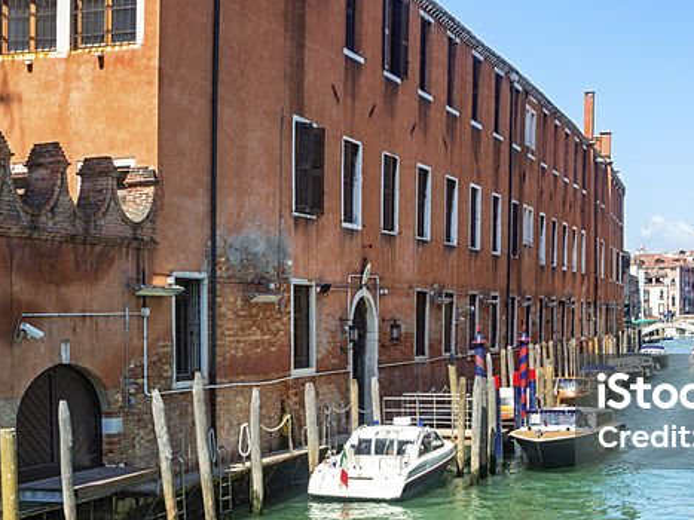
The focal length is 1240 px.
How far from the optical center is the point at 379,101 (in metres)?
20.8

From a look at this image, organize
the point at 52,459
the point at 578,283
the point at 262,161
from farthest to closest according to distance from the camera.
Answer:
the point at 578,283
the point at 262,161
the point at 52,459

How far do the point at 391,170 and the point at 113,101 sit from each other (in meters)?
7.82

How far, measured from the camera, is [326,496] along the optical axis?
1609 centimetres

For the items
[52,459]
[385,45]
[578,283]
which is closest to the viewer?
[52,459]

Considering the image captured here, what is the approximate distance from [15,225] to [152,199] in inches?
94.3

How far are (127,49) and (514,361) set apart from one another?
16302mm

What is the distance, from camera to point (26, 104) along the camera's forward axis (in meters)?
15.2

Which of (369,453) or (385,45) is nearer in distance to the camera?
(369,453)

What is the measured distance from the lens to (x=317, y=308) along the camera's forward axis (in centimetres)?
1841

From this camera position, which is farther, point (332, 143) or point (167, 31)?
point (332, 143)

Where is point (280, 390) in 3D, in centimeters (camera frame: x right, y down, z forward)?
(-90, 177, 1704)

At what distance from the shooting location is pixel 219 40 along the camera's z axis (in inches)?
616

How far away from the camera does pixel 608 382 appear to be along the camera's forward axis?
27.1 metres

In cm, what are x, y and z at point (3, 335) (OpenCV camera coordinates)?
(-319, 70, 1179)

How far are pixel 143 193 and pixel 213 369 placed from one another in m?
2.48

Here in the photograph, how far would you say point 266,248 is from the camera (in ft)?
55.2

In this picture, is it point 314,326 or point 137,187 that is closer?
point 137,187

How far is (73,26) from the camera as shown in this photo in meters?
15.0

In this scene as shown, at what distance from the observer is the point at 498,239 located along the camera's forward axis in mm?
28719

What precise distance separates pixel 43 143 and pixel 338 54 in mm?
6339

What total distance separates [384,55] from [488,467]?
7089 millimetres

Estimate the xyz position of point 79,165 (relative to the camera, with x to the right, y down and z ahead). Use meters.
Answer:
(-3.13, -1.11, 14.79)
